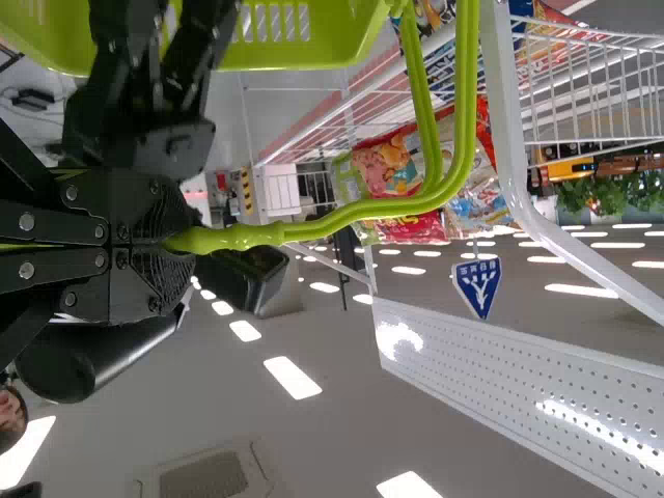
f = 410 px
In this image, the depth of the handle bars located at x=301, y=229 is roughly 21 centimeters.
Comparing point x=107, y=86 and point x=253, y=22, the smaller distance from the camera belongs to point x=107, y=86.
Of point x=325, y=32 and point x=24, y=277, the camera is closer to point x=24, y=277.
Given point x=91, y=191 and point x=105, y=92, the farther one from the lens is point x=105, y=92.
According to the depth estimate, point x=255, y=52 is 43 centimeters from the camera.
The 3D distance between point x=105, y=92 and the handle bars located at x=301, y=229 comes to 13 centimeters.
